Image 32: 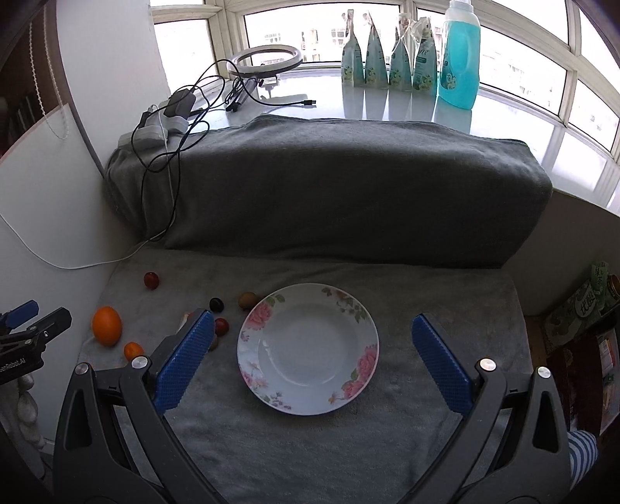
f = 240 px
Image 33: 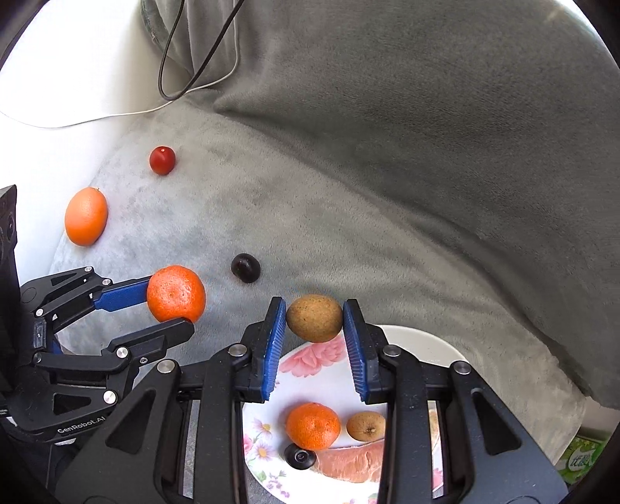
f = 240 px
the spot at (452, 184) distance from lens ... 0.139 m
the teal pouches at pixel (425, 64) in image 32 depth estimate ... 0.407 m
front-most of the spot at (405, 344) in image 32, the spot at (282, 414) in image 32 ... the spot at (282, 414) in image 32
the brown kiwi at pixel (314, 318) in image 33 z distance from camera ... 0.113 m
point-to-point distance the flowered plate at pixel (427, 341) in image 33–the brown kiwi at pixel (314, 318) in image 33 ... 0.080 m
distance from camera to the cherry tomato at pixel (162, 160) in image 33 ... 0.208 m
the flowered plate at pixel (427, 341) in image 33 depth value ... 0.132 m
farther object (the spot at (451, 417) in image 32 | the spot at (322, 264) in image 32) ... the spot at (322, 264) in image 32
